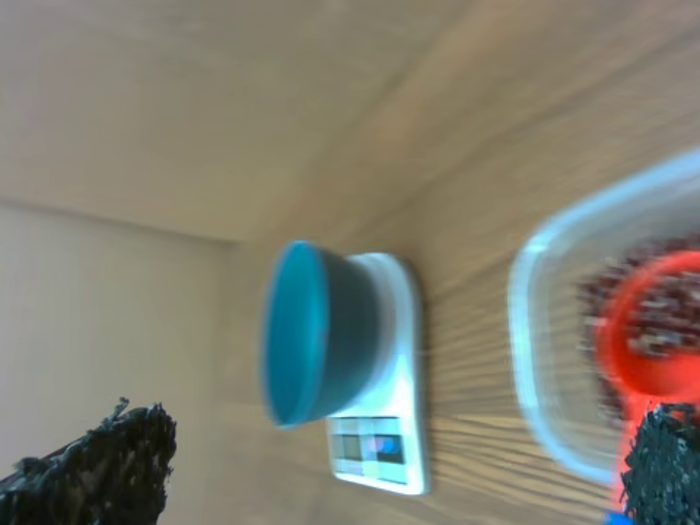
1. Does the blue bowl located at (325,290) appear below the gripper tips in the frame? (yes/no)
No.
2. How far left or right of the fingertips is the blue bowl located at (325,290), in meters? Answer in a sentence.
The lateral move that lines the hand up with the blue bowl located at (325,290) is 0.07 meters to the left.
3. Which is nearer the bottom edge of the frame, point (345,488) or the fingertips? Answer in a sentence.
Point (345,488) is nearer the bottom of the frame than the fingertips.
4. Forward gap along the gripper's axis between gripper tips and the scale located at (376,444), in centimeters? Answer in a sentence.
The scale located at (376,444) lies ahead of the gripper tips, along the gripper axis, by 25 centimeters.
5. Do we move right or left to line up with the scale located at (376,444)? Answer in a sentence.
The scale located at (376,444) lies to the gripper's left.
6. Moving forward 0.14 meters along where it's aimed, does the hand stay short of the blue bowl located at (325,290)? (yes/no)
Yes.
